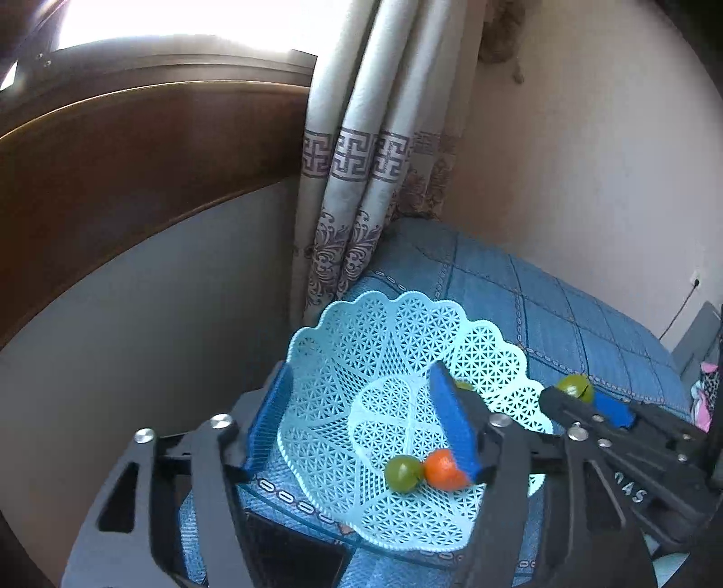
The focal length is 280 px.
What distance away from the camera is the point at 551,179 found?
0.85 meters

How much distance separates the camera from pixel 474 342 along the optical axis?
25.2cm

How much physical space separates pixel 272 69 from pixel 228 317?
337mm

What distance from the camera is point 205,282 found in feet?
0.79

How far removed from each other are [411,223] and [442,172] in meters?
0.31

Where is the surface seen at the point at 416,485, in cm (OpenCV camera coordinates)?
(3.9, 12.8, 15.6)

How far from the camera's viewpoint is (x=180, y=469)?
60 millimetres

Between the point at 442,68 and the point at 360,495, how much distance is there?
63.3 cm

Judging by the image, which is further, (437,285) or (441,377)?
(437,285)

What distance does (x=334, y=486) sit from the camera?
14.6cm

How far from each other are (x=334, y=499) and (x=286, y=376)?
93mm

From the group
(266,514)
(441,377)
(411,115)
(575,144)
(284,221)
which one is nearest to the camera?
(441,377)

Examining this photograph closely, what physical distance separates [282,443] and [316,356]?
0.09 m

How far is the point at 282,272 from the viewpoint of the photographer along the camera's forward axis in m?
0.35

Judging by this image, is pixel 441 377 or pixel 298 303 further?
pixel 298 303

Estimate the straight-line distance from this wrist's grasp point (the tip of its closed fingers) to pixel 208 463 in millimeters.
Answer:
85

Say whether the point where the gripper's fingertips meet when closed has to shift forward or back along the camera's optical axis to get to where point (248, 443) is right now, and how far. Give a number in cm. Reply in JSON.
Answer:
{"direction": "back", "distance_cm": 6.3}

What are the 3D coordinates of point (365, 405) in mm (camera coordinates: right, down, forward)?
(6, 91, 223)

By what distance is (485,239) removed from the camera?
1.11 meters

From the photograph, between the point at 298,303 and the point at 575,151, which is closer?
the point at 298,303

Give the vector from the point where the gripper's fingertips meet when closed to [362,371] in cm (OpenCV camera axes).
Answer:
(0.3, 3.1, 11.3)

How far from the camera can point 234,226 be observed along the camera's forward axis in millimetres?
252

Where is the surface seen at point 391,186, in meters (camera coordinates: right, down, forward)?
(0.032, -0.109, 0.261)

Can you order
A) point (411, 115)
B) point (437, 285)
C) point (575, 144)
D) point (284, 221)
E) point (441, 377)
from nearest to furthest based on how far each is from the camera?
point (441, 377)
point (411, 115)
point (284, 221)
point (437, 285)
point (575, 144)

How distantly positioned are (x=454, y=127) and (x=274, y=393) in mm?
754

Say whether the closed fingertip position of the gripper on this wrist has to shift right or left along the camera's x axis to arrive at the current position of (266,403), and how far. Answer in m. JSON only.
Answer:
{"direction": "left", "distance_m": 0.031}

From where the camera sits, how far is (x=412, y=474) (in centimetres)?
15.8
